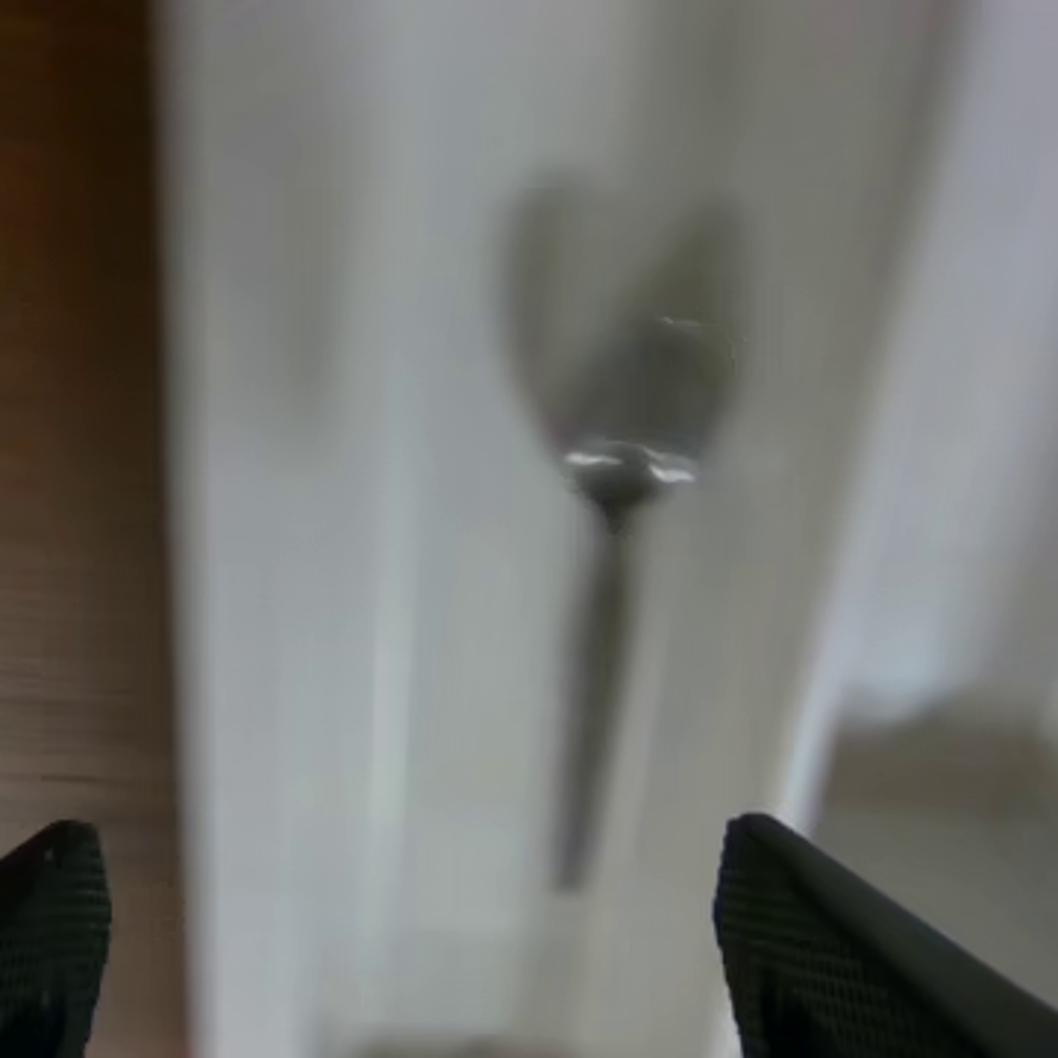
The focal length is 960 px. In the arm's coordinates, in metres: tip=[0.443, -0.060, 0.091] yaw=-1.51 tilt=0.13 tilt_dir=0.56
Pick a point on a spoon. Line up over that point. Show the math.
Spoon: at (648, 395)
Where the gripper would land: (446, 539)
Offset right in the picture ≈ 0.036 m
Offset up in the picture ≈ 0.029 m
Picture right, in the arm's axes = (cos(yaw), sin(yaw)) = (cos(-1.51), sin(-1.51)) = (0.061, -0.998)
Picture up, in the arm's axes = (-sin(yaw), cos(yaw)) = (0.998, 0.061)
Move = offset right × picture right + offset up × picture up = 0.036 × (0.061, -0.998) + 0.029 × (0.998, 0.061) = (0.031, -0.034) m
Goal = tip + move = (0.443, -0.060) + (0.031, -0.034) = (0.474, -0.094) m
Length of the move = √(0.031² + (-0.034)²) = 0.046 m
Lined up before the move (within 0.02 m)? 0.046 ≥ 0.02, so no
